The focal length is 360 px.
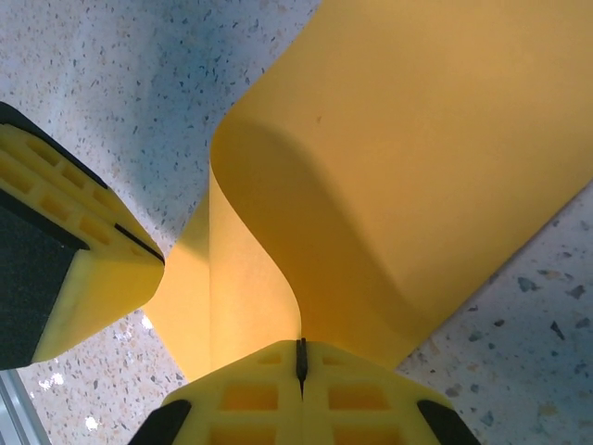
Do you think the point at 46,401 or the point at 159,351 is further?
the point at 46,401

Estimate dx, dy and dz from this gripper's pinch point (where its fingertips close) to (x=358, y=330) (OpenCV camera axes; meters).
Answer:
(0.017, -0.003, 0.016)

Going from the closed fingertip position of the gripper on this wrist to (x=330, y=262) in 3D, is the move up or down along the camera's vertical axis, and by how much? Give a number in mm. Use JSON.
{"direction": "up", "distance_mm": 23}

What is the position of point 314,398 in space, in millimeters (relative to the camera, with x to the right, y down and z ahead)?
(3, 30, 63)

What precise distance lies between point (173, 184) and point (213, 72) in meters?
0.05

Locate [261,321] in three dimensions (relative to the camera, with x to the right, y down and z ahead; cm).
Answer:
(-1.1, 2.9, 11.1)

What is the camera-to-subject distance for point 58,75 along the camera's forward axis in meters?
0.21

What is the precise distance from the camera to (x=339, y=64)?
0.378ft

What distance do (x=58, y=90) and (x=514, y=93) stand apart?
0.23 m

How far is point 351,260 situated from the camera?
0.364 ft

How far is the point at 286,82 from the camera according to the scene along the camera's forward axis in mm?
125

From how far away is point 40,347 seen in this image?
0.09 m

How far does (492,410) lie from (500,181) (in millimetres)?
58

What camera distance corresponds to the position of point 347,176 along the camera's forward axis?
0.11 metres

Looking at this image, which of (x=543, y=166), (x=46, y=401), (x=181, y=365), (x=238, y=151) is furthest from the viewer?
(x=46, y=401)

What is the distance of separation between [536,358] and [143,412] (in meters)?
0.16

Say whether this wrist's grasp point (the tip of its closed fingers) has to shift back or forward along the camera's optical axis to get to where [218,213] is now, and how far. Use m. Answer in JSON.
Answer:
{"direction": "forward", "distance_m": 0.027}

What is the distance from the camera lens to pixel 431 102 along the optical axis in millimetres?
100

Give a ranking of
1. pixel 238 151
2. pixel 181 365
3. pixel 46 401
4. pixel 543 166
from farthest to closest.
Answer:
1. pixel 46 401
2. pixel 181 365
3. pixel 238 151
4. pixel 543 166

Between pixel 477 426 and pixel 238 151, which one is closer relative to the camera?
pixel 477 426

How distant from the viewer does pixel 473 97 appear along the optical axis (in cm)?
9.5

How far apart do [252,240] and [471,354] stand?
0.07 m

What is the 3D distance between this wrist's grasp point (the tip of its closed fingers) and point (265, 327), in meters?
0.02

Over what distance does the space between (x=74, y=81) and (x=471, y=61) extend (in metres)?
0.21

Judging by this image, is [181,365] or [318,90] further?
[181,365]

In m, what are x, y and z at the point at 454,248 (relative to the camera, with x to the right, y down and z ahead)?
(0.042, 0.006, 0.096)

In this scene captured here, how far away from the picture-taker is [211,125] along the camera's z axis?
0.14m
